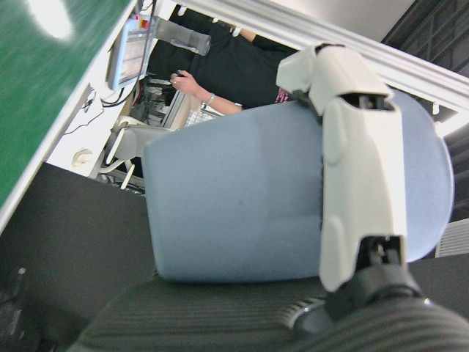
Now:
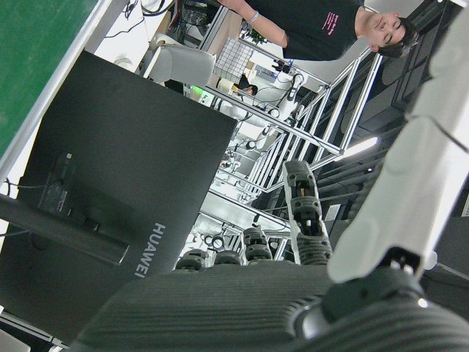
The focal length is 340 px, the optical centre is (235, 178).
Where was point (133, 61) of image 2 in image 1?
[94, 151]
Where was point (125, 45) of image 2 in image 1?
[85, 138]
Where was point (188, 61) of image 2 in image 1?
[152, 139]
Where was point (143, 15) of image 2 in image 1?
[103, 106]
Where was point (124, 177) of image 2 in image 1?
[83, 288]
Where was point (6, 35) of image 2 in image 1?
out of view
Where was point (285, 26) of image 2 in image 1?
[242, 101]
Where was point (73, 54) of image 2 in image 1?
[8, 209]
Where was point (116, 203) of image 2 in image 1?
[75, 318]
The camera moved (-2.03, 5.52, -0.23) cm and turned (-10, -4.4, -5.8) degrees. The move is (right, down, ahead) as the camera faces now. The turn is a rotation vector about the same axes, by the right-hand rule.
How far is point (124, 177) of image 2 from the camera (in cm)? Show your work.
Same point in image 1: (83, 288)
Lens distortion: small
With the camera's turn undone = (83, 288) rotated by (10, 4.4, 5.8) degrees = (111, 210)
Parallax in y = 210 - 177 = 33 px
Pixels from centre = 210 - 178 = 32 px
Depth = (focal length * move down - pixels from centre * move ahead) / parallax = (340 * 5.52 - 32 * (-0.23)) / 33 = (1876.8 - (-7.36)) / 33 = 1884.16 / 33 = 57.1 cm
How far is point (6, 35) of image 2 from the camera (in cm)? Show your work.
Same point in image 1: out of view, so can't triangulate
Depth ≈ 17.9 cm
